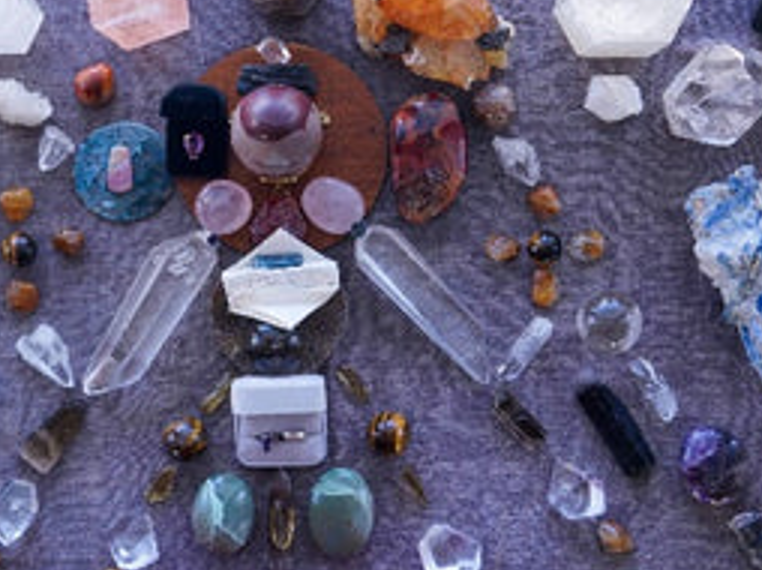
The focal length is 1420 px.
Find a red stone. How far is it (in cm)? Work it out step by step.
Position in the image: (427, 157)
Edge pixels: (424, 220), (430, 94)
Span in the image = sqrt((430 - 424)**2 + (220 - 94)**2) = 126 px
Real span ~ 9.6 cm
Depth = focal length * real span / span in the image = 1420 * 9.6 / 126 = 108.2 cm
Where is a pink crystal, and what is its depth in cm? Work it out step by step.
Position in the image: (139, 7)
Edge pixels: (88, 10), (187, 7)
Span in the image = sqrt((187 - 88)**2 + (10 - 7)**2) = 99 px
Real span ~ 7.6 cm
Depth = focal length * real span / span in the image = 1420 * 7.6 / 99 = 109.0 cm
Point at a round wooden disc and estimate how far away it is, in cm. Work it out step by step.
Position in the image: (340, 139)
Edge pixels: (178, 187), (379, 112)
Span in the image = sqrt((379 - 178)**2 + (187 - 112)**2) = 215 px
Real span ~ 16.5 cm
Depth = focal length * real span / span in the image = 1420 * 16.5 / 215 = 109.0 cm
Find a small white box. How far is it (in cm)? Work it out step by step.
Position in the image: (280, 421)
Edge pixels: (232, 394), (325, 445)
Span in the image = sqrt((325 - 232)**2 + (445 - 394)**2) = 106 px
Real span ~ 8.0 cm
Depth = focal length * real span / span in the image = 1420 * 8.0 / 106 = 107.2 cm
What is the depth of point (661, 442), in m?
1.10
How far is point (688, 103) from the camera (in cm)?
108.5
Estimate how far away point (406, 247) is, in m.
1.09
